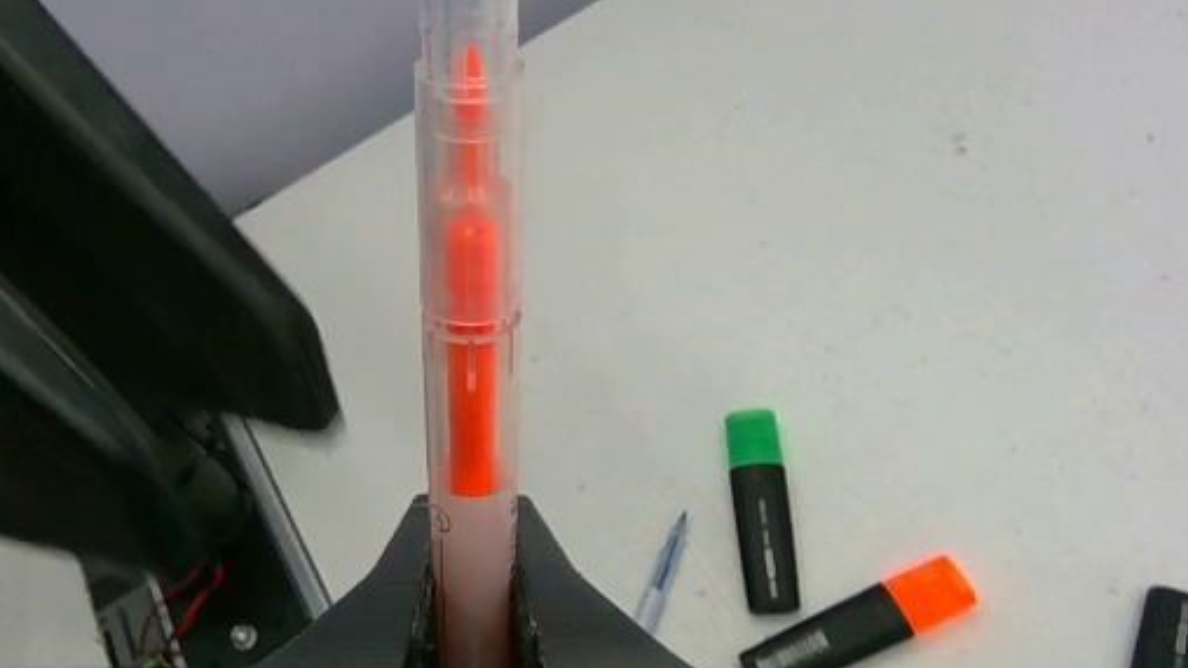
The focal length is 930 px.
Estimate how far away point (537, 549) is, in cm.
11.9
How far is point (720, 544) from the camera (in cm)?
45.9
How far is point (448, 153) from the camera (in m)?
0.076
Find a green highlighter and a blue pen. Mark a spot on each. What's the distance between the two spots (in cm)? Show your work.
Green highlighter: pixel (753, 432), depth ~ 46.9 cm
Blue pen: pixel (652, 601), depth ~ 44.9 cm
Gap in the image plane ~ 9.8 cm
Depth gap = 46.9 - 44.9 = 2.0 cm
Distance = sqrt(gap in the image plane**2 + depth gap**2) = sqrt(9.8**2 + 2.0**2) = 10.0 cm
